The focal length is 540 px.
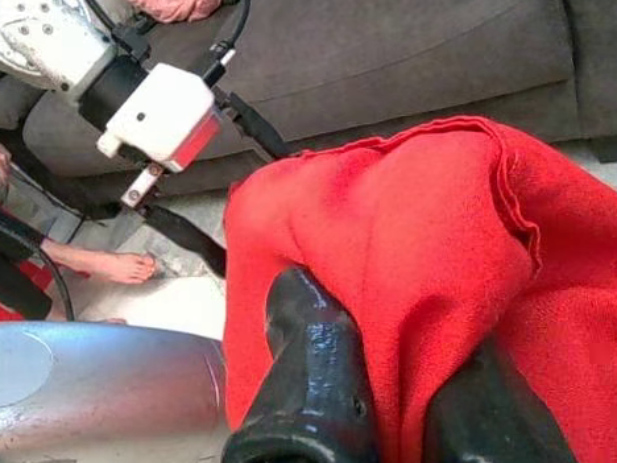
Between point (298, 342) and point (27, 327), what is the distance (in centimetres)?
27.9

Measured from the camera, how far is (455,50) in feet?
2.555

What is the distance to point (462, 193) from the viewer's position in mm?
69

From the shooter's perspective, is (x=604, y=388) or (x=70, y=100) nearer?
(x=604, y=388)

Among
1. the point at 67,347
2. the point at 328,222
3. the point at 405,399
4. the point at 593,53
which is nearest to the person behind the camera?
the point at 405,399

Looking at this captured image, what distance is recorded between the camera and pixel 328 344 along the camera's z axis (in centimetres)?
6.2

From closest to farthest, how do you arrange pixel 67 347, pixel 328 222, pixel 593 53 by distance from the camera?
pixel 328 222
pixel 67 347
pixel 593 53

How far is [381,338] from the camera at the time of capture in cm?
6.2

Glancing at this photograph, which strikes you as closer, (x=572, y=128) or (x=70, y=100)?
(x=70, y=100)

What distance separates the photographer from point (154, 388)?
0.997 ft

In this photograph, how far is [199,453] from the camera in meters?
0.328

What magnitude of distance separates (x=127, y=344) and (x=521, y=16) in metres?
0.677

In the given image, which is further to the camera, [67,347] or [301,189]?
[67,347]

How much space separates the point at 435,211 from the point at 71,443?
0.280 metres

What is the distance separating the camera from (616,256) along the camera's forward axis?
0.331 ft

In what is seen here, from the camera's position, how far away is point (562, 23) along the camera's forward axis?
2.366 feet

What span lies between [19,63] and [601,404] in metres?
0.319

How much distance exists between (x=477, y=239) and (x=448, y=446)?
0.082ft

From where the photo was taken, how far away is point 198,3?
1.283 meters

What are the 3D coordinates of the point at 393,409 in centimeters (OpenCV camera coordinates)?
(1.0, 2.0, 6.0)

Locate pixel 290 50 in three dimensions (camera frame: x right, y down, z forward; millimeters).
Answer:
(-30, -298, 891)

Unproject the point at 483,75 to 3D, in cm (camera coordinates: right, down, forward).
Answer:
(25.8, -22.9, 78.9)

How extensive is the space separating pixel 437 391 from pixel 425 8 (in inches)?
32.26
